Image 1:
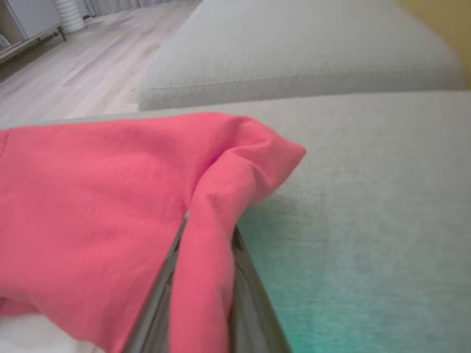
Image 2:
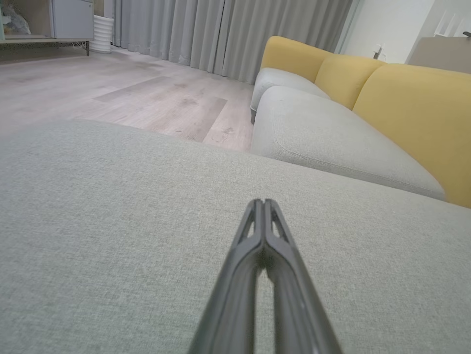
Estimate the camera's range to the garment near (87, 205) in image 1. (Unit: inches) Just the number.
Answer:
4.1
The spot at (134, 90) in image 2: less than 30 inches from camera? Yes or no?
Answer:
No.
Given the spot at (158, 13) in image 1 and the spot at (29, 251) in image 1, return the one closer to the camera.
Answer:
spot at (29, 251) in image 1
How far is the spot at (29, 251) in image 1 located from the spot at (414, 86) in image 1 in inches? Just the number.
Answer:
18.9
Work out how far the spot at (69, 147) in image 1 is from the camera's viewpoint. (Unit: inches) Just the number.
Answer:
5.2
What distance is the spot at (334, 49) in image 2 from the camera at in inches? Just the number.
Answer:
124.3
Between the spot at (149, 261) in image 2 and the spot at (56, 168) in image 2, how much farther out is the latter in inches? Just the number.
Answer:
3.4
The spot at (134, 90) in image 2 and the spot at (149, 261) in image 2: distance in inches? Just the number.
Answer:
76.9
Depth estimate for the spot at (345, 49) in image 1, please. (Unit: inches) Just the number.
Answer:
15.8
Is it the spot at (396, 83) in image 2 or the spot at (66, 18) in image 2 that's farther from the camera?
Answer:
spot at (66, 18) in image 2
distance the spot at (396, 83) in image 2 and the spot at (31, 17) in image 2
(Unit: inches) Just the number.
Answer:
104.7
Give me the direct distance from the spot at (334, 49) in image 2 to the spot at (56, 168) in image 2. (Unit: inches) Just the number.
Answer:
145.4
